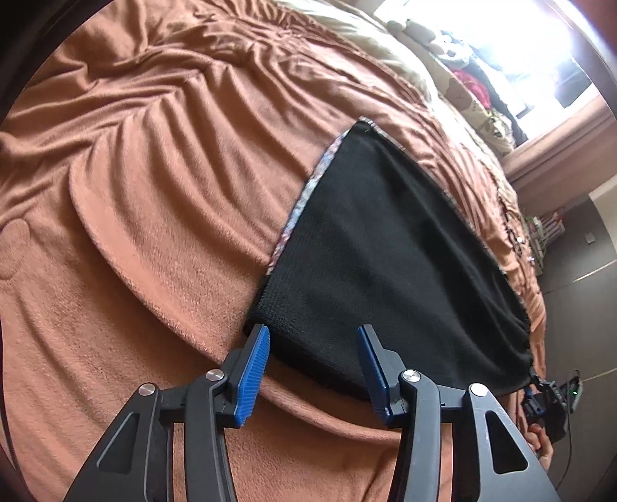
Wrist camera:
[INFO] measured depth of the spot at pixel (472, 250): 12 inches
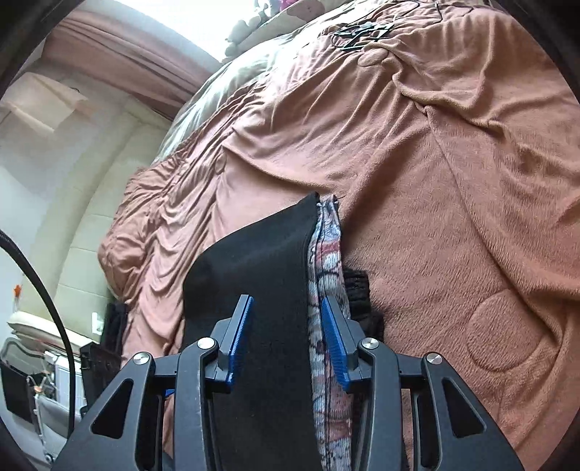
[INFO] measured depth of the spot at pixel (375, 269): 6 inches
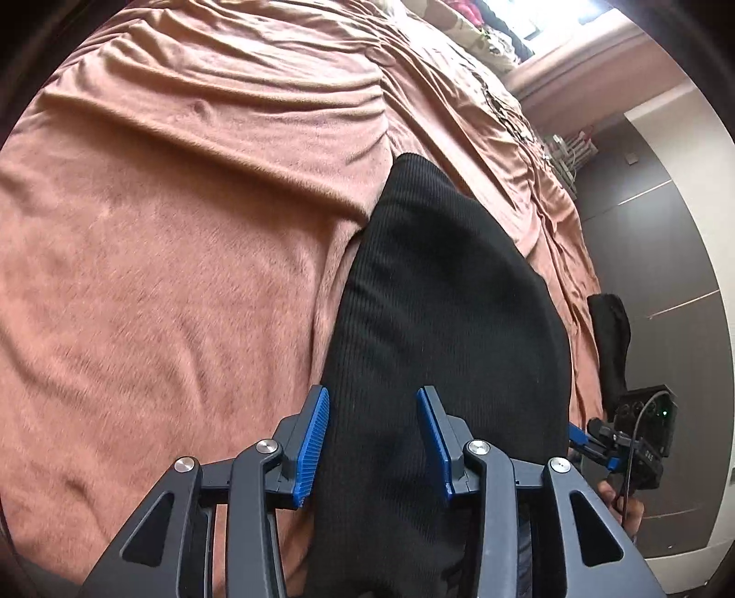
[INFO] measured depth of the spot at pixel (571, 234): 22 inches
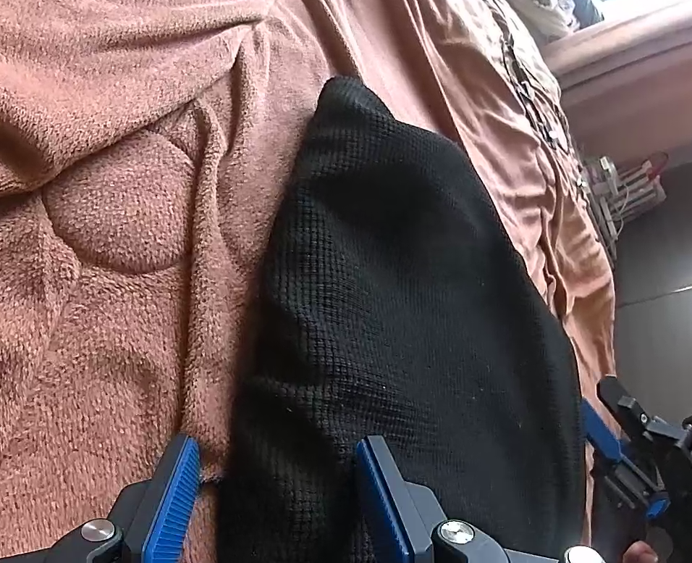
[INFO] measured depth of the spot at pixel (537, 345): 8 inches
